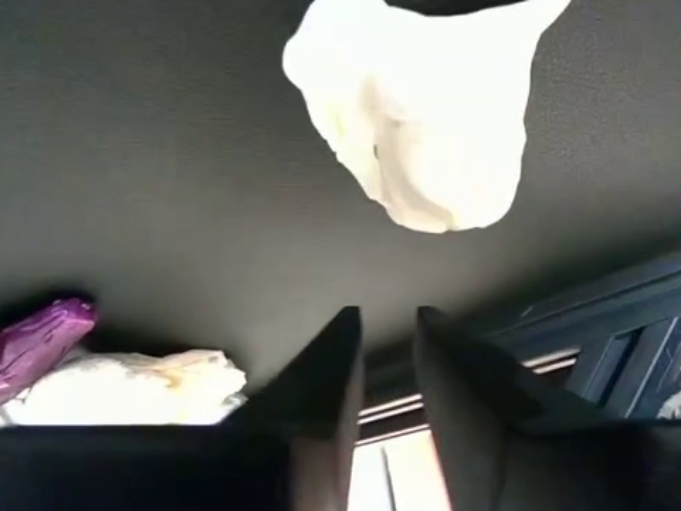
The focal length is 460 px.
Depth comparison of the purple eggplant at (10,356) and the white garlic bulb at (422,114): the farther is the purple eggplant.
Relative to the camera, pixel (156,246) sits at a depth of 111 mm.
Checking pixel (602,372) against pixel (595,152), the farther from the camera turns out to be pixel (602,372).
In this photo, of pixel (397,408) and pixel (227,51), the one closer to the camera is pixel (227,51).
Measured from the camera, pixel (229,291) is 132 mm away.
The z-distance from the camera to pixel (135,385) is 146 mm.
